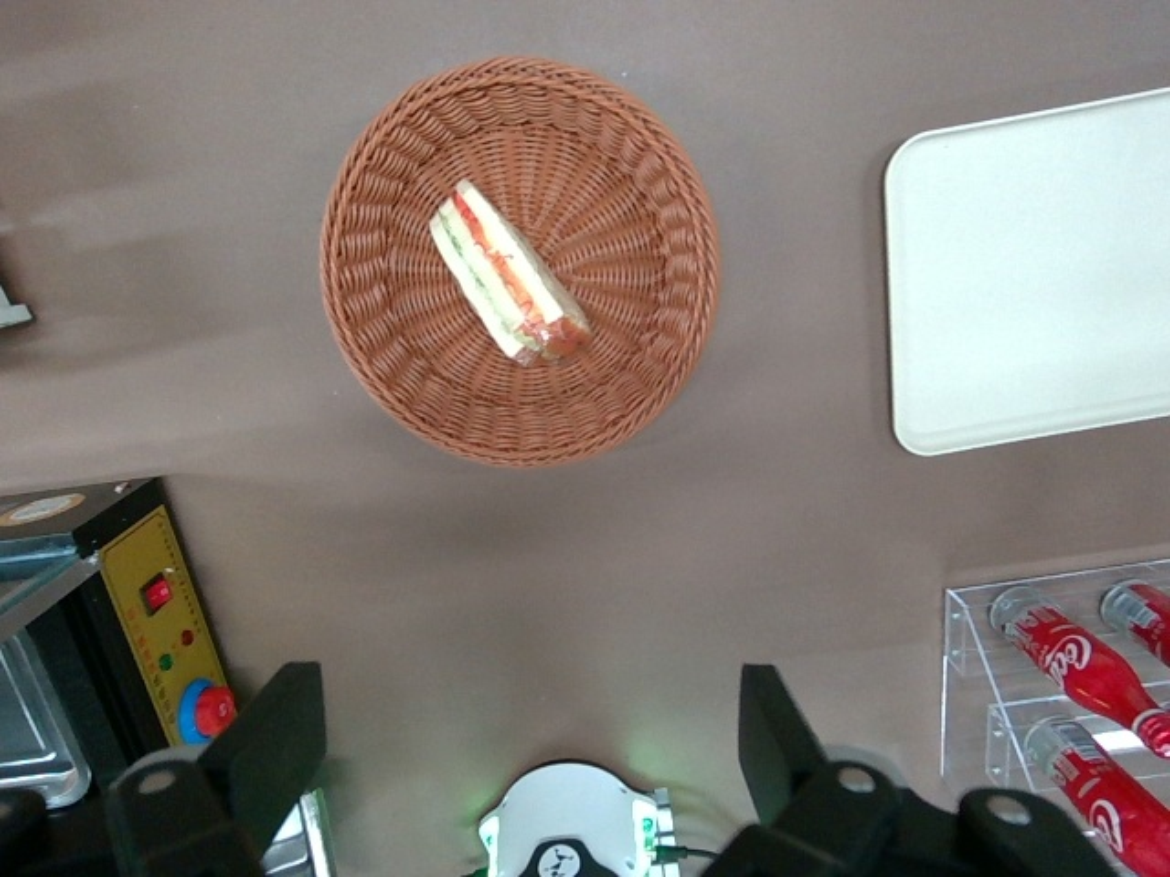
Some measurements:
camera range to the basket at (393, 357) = 56.4 centimeters
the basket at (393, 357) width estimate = 28.8 centimeters
